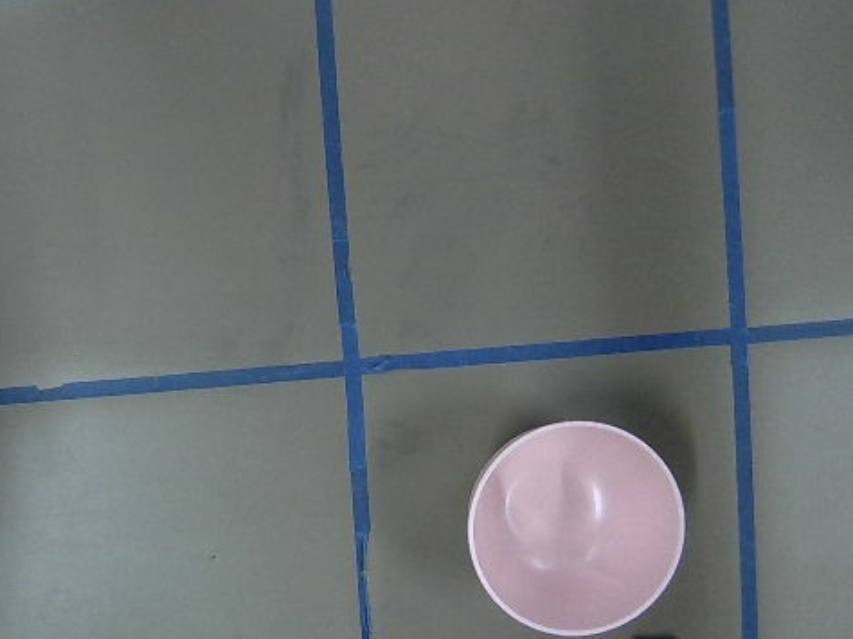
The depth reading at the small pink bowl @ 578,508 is 51 cm.
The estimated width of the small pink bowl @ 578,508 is 12 cm.
